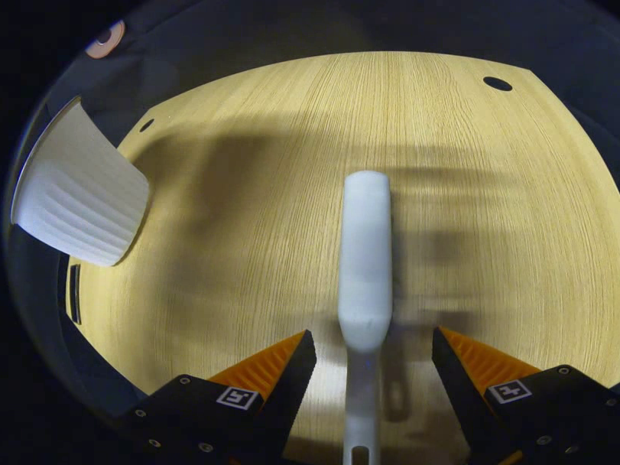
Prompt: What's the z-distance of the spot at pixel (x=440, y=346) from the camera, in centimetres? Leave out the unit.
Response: 11.2

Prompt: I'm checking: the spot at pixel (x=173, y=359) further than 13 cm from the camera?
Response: Yes

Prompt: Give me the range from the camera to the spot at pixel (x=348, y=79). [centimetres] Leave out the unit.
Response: 30.9

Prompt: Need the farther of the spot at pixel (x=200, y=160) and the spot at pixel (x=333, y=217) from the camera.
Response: spot at pixel (x=200, y=160)

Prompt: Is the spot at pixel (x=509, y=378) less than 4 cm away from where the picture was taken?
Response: No

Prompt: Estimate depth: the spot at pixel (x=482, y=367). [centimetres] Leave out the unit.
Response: 7.6

